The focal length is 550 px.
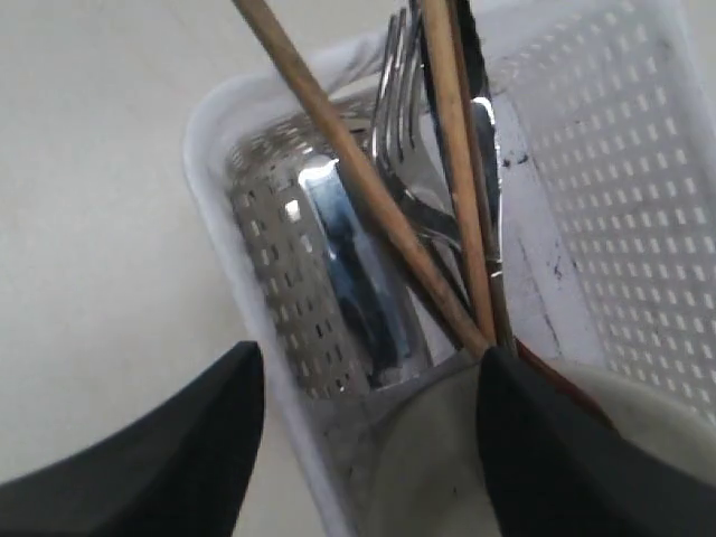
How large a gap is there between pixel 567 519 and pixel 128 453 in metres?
0.058

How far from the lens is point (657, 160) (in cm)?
17.9

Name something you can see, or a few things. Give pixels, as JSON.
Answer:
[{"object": "steel cup", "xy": [337, 263]}, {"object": "bowl", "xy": [442, 482]}, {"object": "chopsticks", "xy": [358, 168]}, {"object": "fork", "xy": [397, 101]}, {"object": "knife", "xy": [480, 118]}]

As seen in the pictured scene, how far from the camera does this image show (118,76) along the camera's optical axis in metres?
0.208

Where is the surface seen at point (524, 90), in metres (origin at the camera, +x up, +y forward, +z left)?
(0.065, 0.233, -0.070)

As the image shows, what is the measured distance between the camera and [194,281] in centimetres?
21.6

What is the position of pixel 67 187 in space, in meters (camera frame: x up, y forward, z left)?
(0.022, 0.206, 0.107)

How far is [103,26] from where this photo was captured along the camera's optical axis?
20.7 centimetres

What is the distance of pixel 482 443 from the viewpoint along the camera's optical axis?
0.372ft

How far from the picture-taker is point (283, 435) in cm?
22.4

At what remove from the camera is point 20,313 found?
0.203 metres

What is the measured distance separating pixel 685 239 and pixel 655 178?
2.2 centimetres

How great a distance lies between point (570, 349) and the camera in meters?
0.252

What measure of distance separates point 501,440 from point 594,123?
140 mm

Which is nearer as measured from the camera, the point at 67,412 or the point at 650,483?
the point at 650,483

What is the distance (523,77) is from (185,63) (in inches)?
5.33

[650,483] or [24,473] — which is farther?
[24,473]

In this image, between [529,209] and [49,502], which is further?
[529,209]
